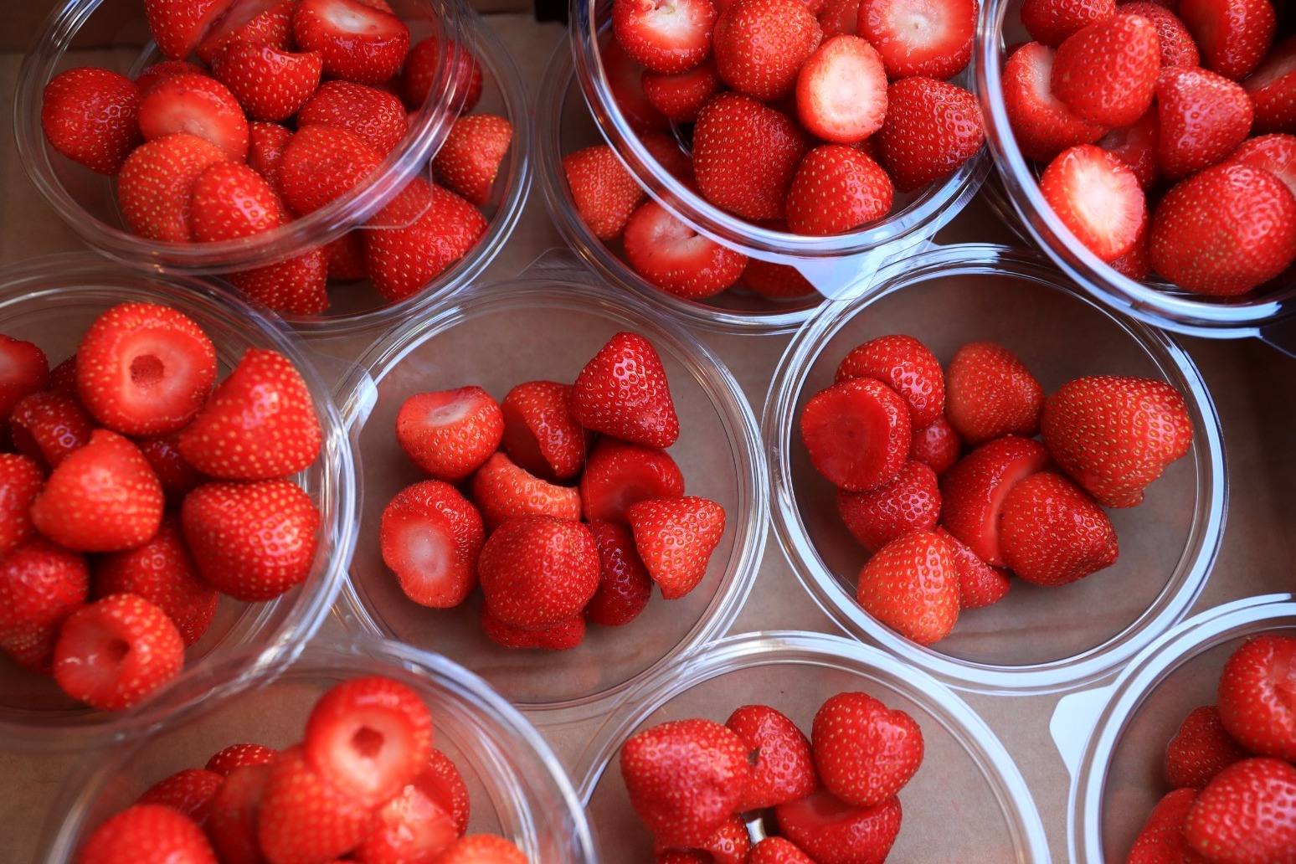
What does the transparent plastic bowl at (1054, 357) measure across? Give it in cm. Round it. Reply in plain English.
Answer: Just about 12 centimeters.
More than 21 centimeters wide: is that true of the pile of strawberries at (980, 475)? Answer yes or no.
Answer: No
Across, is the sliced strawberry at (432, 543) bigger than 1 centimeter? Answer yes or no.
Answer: Yes
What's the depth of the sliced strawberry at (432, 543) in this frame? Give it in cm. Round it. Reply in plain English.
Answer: I'd estimate 40 centimeters.
